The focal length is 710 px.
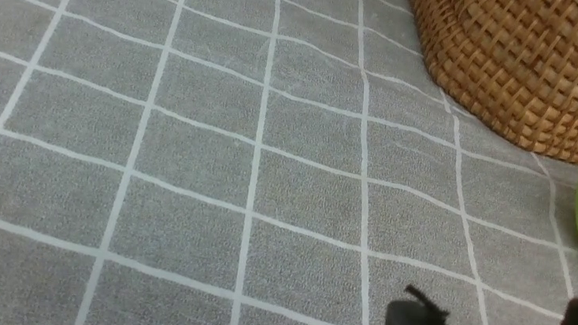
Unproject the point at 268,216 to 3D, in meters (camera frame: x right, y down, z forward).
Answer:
(-0.008, 0.020, 0.264)

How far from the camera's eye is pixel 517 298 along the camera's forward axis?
0.966 feet

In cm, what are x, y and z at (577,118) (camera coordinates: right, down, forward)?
(14.1, -2.2, 36.7)

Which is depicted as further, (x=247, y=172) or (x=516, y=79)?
(x=516, y=79)

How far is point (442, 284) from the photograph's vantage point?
28.1 centimetres

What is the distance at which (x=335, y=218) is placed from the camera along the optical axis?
280 mm

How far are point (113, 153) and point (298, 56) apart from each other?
129mm

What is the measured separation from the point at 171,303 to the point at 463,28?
22.9 cm

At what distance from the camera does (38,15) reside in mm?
287

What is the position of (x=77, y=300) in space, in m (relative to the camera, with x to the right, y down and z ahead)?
(-0.062, 0.041, 0.205)

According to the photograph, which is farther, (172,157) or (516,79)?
(516,79)

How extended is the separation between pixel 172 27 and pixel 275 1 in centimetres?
7.8

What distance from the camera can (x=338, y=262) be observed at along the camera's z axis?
10.38 inches

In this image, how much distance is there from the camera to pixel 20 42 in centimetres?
27.0

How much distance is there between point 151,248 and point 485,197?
17.0cm

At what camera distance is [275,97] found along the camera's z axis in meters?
0.32

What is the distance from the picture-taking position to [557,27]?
0.34 metres

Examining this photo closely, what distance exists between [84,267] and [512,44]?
0.792 ft

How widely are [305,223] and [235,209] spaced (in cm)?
2.8

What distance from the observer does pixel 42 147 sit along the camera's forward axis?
0.24 meters

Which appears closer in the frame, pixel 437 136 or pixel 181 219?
pixel 181 219
